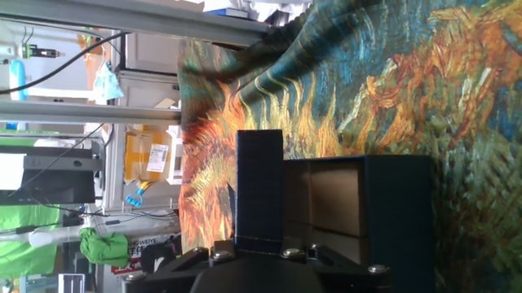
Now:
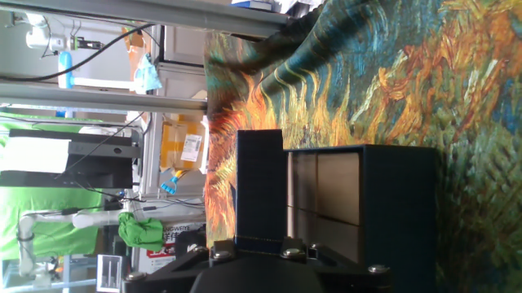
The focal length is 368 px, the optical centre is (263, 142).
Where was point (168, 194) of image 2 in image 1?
[133, 207]
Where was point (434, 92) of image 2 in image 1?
[427, 100]
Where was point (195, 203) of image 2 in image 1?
[160, 214]
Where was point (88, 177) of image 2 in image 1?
[46, 193]
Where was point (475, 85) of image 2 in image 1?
[469, 93]
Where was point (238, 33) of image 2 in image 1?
[219, 42]
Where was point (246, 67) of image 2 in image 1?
[223, 75]
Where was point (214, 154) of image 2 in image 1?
[188, 165]
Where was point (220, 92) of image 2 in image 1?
[195, 101]
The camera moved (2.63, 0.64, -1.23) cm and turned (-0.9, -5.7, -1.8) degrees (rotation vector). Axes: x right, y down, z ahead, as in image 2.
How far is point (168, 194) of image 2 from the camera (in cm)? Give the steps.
In image 1: (133, 207)
Lens distortion: small
Corrected for the turn = (133, 207) rotated by (0.9, 5.7, 1.8) degrees = (171, 196)
Disparity in x = 171 - 168 = 3 px, too small to triangulate
Depth ≈ 201.2 cm
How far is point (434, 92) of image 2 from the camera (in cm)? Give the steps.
In image 1: (427, 100)
Lens distortion: small
Corrected for the turn = (427, 100) rotated by (0.9, 5.7, 1.8) degrees = (475, 98)
Disparity in x = 475 - 434 = 41 px
Pixels from centre = 475 - 263 = 212 px
Depth = (focal length × move right - pixels from centre × move ahead) / disparity = (368 × 2.63 - 212 × (-1.23)) / 41 = (967.84 - (-260.76)) / 41 = 1228.6 / 41 = 30.0 cm
